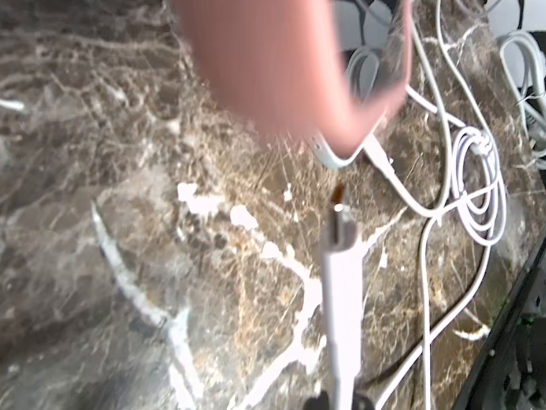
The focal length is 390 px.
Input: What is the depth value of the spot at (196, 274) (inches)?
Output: 6.1
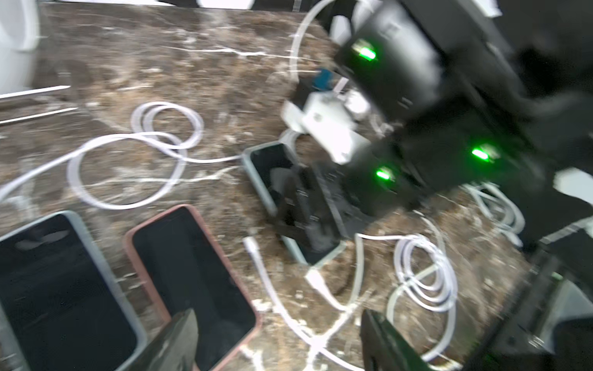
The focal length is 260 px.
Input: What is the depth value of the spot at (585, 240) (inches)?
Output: 19.6
